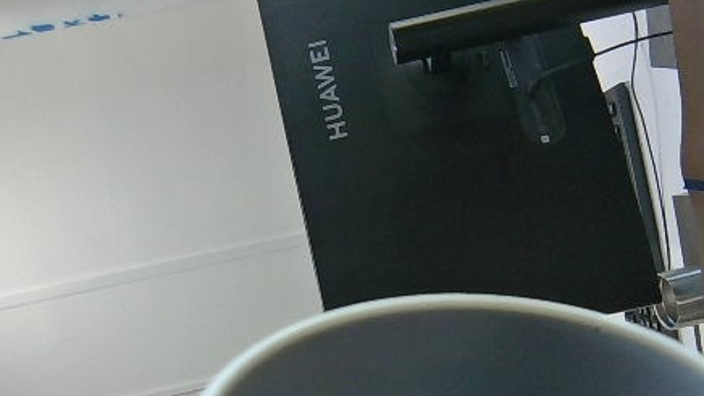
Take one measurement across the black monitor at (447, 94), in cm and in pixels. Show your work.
Physical span ≈ 31.1 cm
Opposite edges: (286, 129), (591, 63)
Span in the image = sqrt((591 - 286)^2 + (129 - 63)^2) = 312 px
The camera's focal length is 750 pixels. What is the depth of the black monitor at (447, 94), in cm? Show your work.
Depth = focal length * physical span / span in the image = 750 * 31.1 / 312 = 74.8 cm
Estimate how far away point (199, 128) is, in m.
2.584
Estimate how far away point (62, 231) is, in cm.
258.4
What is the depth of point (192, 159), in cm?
259.3
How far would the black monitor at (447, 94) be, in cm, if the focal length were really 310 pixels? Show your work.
Depth = focal length * physical span / span in the image = 310 * 31.1 / 312 = 30.9 cm
